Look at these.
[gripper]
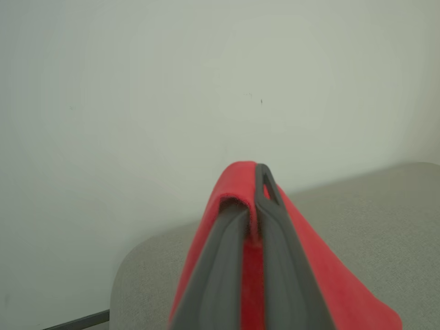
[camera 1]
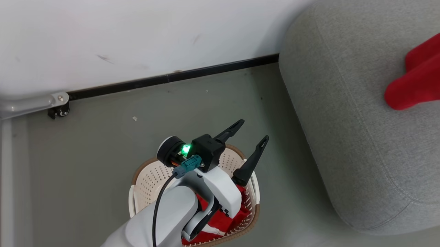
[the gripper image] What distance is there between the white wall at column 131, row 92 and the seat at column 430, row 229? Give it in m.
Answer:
0.567
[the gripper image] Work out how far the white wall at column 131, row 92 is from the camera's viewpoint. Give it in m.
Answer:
0.330
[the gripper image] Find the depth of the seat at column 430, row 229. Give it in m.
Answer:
0.388
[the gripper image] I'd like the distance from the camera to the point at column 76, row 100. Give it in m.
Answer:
0.318
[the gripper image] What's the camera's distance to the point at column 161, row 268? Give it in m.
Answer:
0.343
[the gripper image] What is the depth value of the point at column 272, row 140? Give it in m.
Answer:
0.450
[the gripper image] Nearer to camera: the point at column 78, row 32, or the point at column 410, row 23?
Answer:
point at column 78, row 32
